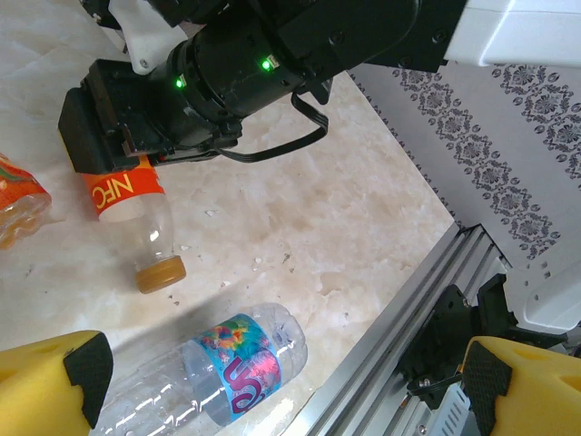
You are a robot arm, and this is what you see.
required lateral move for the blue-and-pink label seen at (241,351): left
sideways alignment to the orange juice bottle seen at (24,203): left by 18 centimetres
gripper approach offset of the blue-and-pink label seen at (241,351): 12 centimetres
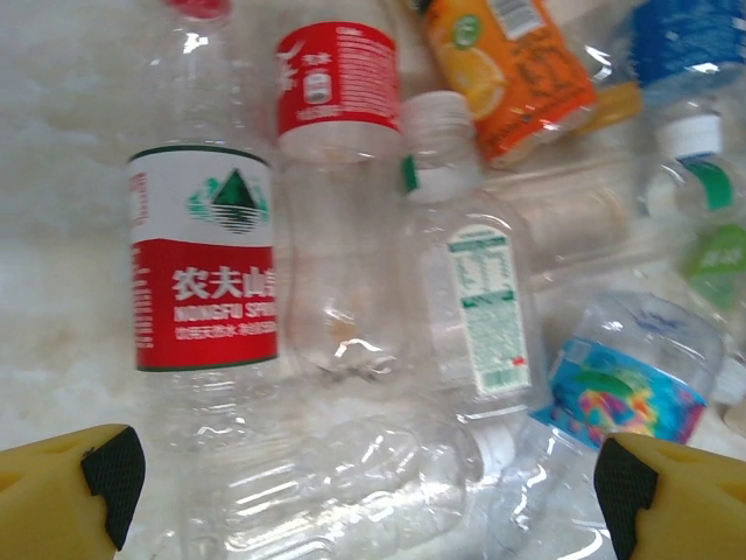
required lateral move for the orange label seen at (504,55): right
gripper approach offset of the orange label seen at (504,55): 18 centimetres
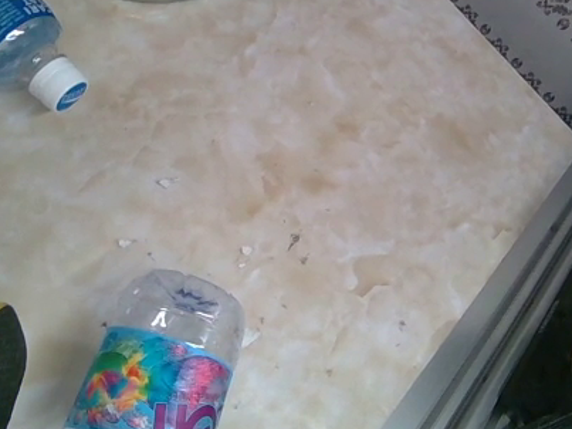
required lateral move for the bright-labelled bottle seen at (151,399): left
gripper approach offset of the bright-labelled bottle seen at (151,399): 10 centimetres
